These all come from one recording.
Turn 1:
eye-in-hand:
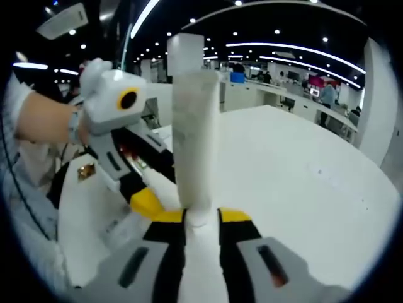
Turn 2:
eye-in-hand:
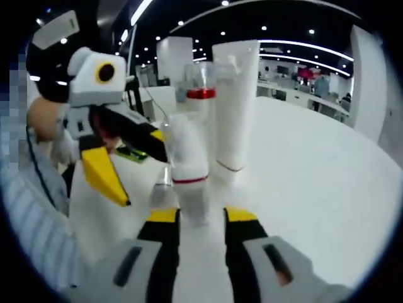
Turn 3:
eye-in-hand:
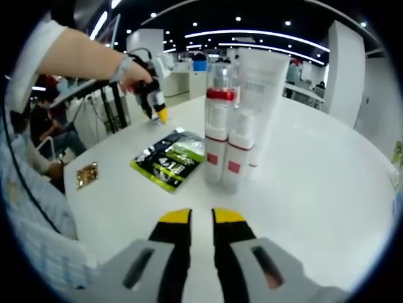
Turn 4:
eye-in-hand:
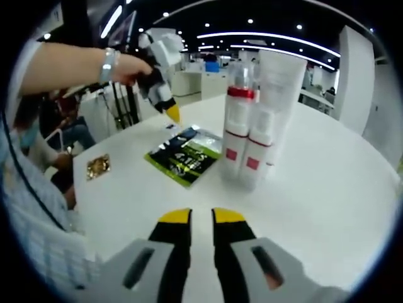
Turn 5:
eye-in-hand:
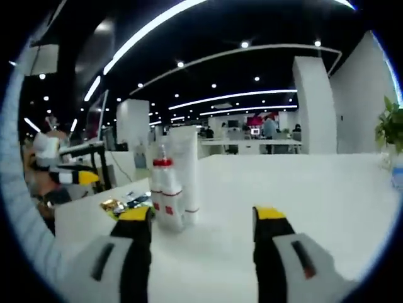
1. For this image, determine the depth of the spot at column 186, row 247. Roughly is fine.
7 inches.
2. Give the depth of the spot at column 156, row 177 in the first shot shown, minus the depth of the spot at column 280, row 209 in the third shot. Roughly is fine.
4 inches.
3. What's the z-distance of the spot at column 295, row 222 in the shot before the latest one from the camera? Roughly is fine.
5 inches.
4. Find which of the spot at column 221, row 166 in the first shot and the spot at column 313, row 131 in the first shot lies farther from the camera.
The spot at column 313, row 131 in the first shot.
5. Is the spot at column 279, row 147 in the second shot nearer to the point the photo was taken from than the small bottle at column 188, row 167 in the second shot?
No.
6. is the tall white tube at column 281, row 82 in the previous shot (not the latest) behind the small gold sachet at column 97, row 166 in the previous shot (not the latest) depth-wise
No.
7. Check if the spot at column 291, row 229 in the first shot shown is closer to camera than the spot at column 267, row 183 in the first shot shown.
Yes.
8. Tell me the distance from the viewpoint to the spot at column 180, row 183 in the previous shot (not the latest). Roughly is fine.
8 inches.
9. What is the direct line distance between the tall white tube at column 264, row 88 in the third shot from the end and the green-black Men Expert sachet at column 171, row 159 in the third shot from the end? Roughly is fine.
8 inches.
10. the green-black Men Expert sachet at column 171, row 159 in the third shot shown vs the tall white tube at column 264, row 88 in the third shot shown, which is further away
The green-black Men Expert sachet.
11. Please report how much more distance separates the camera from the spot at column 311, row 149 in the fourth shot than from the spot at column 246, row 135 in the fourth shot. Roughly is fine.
5 inches.
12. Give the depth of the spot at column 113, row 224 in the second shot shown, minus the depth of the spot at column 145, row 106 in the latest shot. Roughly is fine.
-156 inches.
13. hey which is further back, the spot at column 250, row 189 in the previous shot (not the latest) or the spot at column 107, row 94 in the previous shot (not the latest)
The spot at column 107, row 94 in the previous shot (not the latest).
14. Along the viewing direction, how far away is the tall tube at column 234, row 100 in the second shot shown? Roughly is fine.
5 inches.
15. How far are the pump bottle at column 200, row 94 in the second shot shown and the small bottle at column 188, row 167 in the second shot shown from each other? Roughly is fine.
4 inches.
